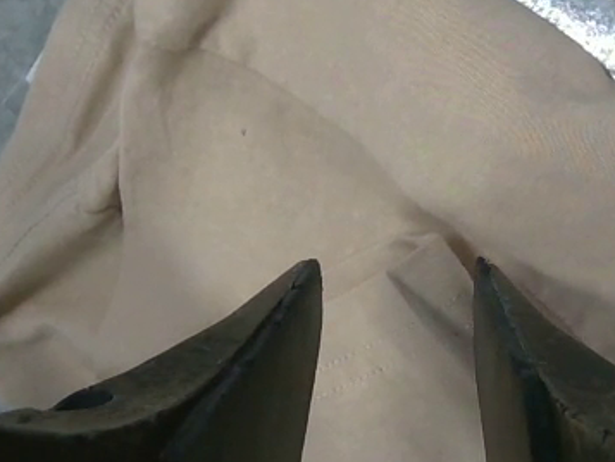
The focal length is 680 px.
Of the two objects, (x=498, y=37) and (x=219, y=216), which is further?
(x=219, y=216)

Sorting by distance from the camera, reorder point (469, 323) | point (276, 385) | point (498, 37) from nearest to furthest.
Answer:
point (276, 385), point (498, 37), point (469, 323)

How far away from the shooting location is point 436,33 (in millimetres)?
148

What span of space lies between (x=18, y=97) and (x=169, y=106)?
0.085m

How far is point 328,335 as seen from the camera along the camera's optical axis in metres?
0.188

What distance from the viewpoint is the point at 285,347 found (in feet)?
0.377

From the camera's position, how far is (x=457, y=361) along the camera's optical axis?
0.170 meters

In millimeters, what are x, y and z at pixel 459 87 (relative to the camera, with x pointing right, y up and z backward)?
(34, 32, -148)

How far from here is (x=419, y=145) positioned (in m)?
0.159

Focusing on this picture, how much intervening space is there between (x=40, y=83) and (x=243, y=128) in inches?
3.51

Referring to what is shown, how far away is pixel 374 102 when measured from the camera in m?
0.167

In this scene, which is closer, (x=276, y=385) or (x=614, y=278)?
(x=276, y=385)

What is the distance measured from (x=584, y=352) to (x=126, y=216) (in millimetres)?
171

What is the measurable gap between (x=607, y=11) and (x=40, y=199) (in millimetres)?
197

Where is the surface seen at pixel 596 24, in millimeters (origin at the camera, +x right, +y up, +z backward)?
(71, 51, -155)

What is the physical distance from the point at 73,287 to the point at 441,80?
0.159 metres

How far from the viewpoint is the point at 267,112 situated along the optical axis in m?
0.203

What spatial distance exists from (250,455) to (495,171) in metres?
0.083

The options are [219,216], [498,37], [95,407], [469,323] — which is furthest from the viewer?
[219,216]

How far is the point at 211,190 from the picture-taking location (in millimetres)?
218

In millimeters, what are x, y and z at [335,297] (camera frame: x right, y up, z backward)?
(8, -18, -187)

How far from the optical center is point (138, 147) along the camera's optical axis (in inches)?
8.55

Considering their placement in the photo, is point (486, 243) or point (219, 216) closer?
point (486, 243)
